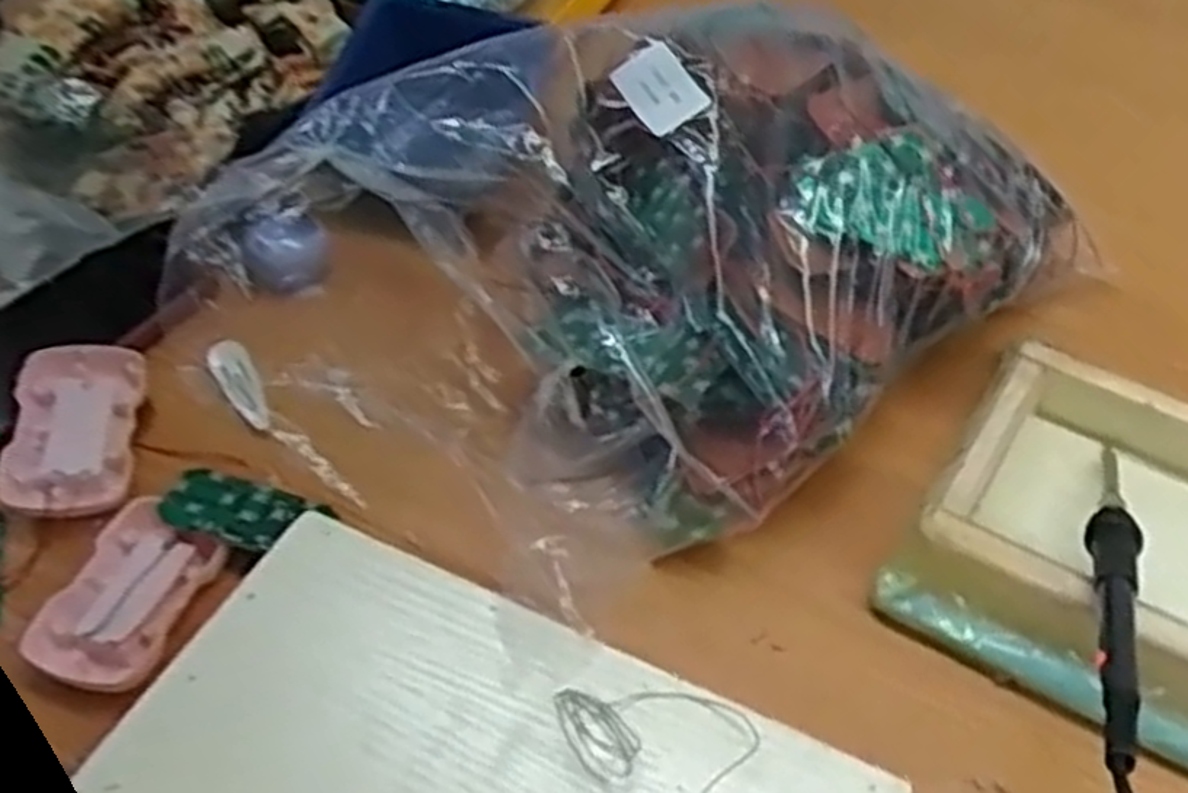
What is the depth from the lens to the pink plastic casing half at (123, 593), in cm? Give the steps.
Opposite edges: (159, 497), (35, 668)
Real span parallel to the image plane ≈ 9.1 cm
Span in the image = √((159 − 35)² + (668 − 497)²) = 211 px
Focal length ≈ 1160 px
Depth = focal length × real span / span in the image = 1160 × 9.1 / 211 = 50.0 cm
